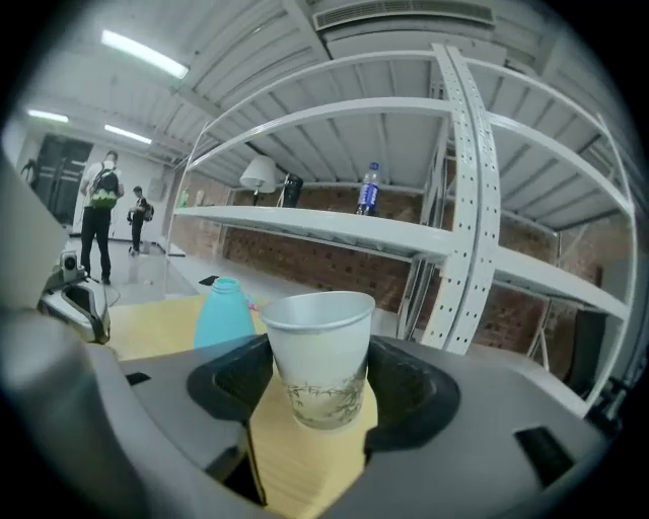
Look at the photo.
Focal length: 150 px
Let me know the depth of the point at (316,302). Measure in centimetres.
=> ~11.1 cm.
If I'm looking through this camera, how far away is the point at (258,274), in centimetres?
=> ~121.0 cm.
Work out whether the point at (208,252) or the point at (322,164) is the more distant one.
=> The point at (208,252).
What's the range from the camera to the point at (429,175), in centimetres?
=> ~62.4 cm.
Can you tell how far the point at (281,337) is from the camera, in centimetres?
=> ~7.0 cm.
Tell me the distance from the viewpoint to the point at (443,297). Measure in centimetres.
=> ~26.4 cm.
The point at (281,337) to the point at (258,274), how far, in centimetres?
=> ~124.4 cm.
